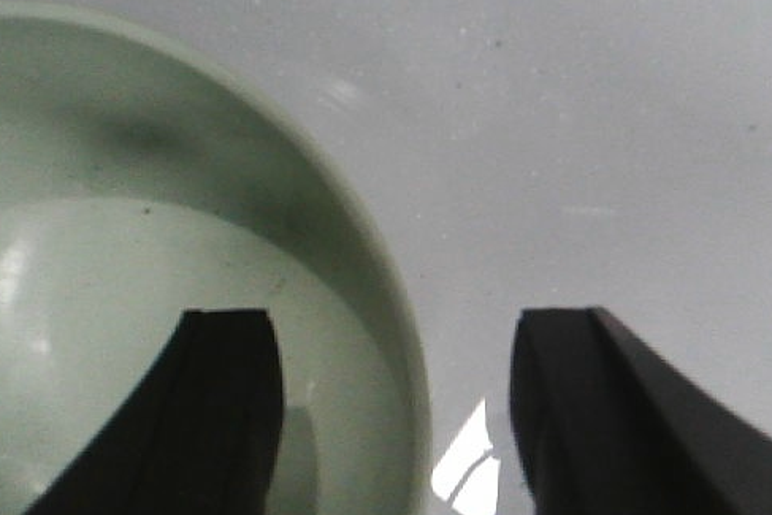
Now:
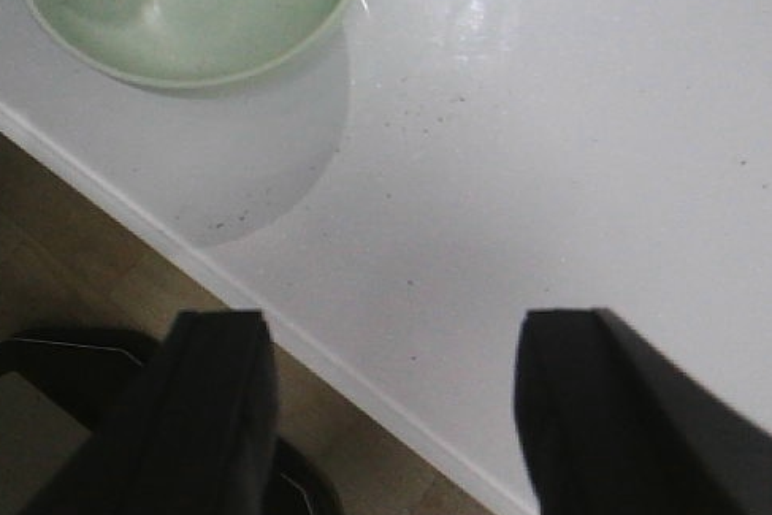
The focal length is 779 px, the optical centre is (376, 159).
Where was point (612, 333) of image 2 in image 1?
on the gripper
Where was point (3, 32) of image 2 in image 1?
out of view
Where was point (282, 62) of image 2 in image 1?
out of view
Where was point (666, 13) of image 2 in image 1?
out of view
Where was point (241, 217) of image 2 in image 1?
out of view
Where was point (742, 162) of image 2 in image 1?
out of view
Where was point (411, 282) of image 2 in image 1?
out of view
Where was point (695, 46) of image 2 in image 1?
out of view
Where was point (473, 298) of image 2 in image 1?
out of view
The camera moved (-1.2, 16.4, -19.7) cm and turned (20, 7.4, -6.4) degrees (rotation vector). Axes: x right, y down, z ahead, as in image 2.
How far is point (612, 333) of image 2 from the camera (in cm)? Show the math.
Match in image 1: it moves with the camera, so can't triangulate
Depth ≈ 10.2 cm
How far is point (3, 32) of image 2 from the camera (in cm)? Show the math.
Match in image 1: out of view, so can't triangulate
Depth ≈ 34.1 cm
